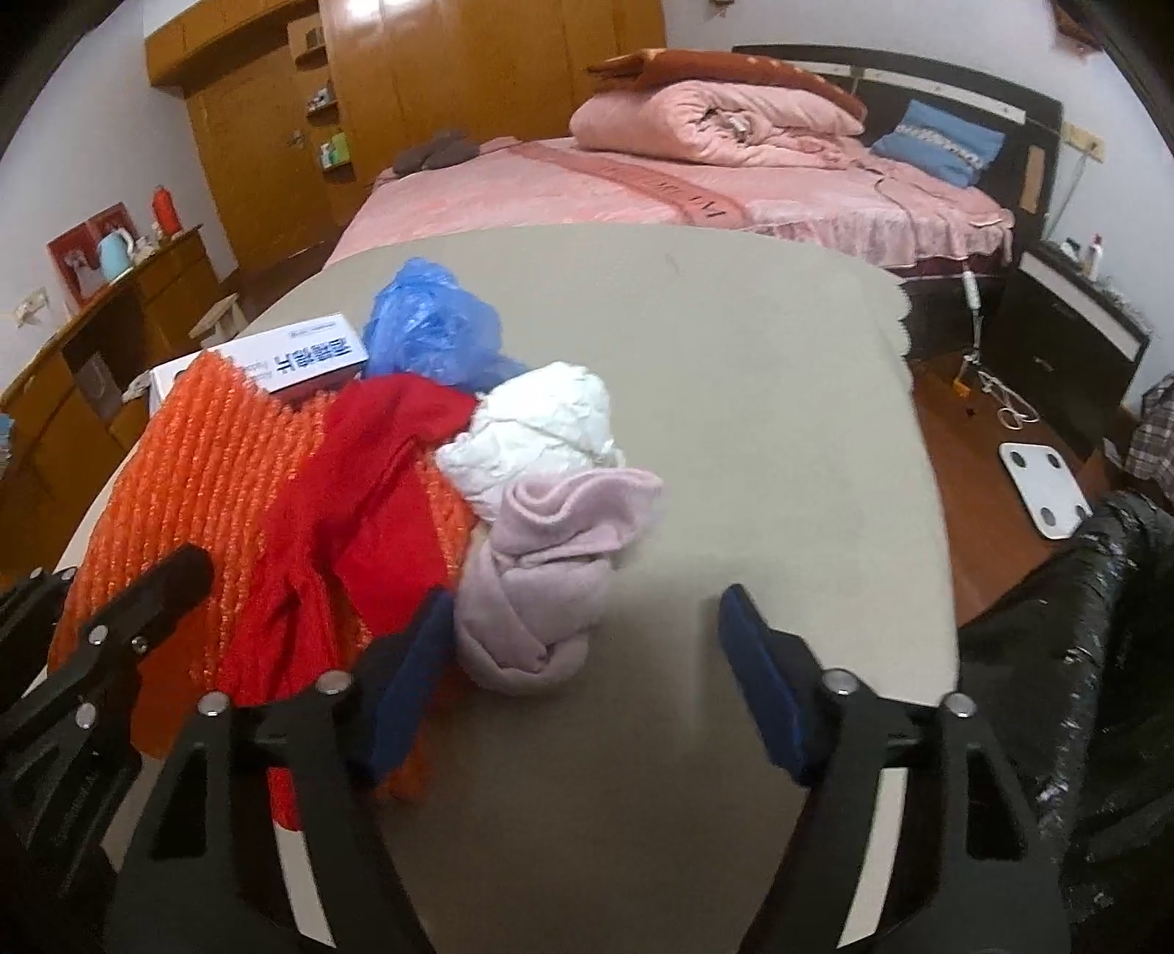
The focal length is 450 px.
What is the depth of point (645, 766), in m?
0.100
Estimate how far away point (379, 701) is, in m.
0.068
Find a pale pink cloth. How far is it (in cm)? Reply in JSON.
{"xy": [532, 594], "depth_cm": 11.4}
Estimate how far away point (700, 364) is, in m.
0.209
